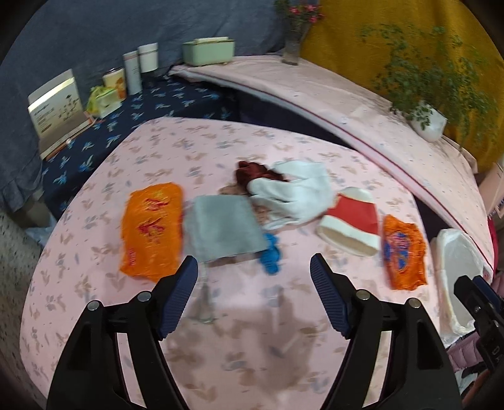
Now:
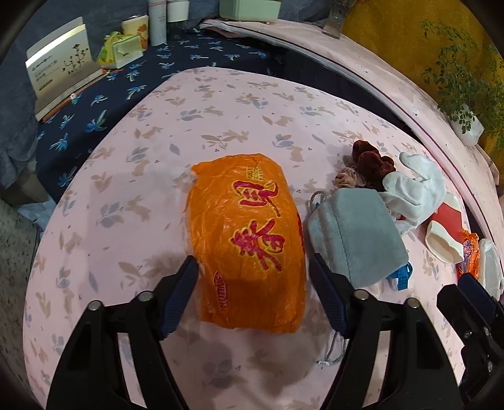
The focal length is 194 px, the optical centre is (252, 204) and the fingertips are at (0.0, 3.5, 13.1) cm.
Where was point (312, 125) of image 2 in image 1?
[220, 155]
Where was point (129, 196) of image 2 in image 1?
[101, 212]
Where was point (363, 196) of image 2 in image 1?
[222, 200]
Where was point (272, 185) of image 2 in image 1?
[167, 199]
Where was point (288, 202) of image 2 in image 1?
[174, 208]
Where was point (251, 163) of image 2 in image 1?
[158, 188]
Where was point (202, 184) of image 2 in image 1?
[131, 202]
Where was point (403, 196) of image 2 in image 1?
[273, 196]
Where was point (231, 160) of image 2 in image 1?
[149, 187]
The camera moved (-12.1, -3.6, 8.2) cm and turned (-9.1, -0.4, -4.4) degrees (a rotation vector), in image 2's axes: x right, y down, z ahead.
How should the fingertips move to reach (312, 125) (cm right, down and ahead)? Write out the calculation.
Match in image 1: (220, 155)
Lens distortion: too large to triangulate
Depth ≈ 22.7 cm
Right of the camera ≈ 7.7 cm
Down from the camera ≈ -10.3 cm
Offset = (right, down, depth) - fingertips = (7.7, -10.3, 22.7) - (0.0, 3.5, 13.1) = (7.7, -13.8, 9.6) cm
Between the fingers? no
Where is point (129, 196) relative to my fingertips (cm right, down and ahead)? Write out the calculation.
Match in image 1: (101, 212)
Lens distortion: large, but it mostly cancels out here
With the camera's turn undone = (101, 212) rotated by (9.1, 0.4, 4.4) degrees = (103, 169)
Shift in y = 169 - 196 = -27 px
Pixels from centre = 169 - 204 = -35 px
Depth = (focal length × move down - pixels from centre × move ahead) / shift = (194 × (-3.6) - (-35) × 8.2) / (-27) = (-698.4 - (-287)) / (-27) = -411.4 / (-27) = 15.2 cm
Right of the camera ≈ -11.3 cm
Down from the camera ≈ -0.7 cm
Offset = (right, down, depth) - fingertips = (-11.3, -0.7, 15.2) - (0.0, 3.5, 13.1) = (-11.3, -4.2, 2.1) cm
Between the fingers? no
